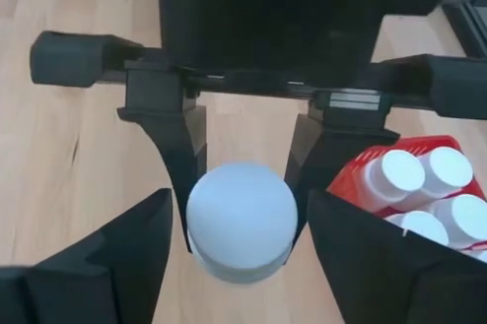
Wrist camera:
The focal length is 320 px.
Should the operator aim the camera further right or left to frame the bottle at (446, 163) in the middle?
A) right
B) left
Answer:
A)
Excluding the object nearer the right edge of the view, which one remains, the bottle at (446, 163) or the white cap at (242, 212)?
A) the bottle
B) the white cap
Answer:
B)
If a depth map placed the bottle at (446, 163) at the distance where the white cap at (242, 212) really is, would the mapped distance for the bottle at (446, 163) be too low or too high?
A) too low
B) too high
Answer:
A)
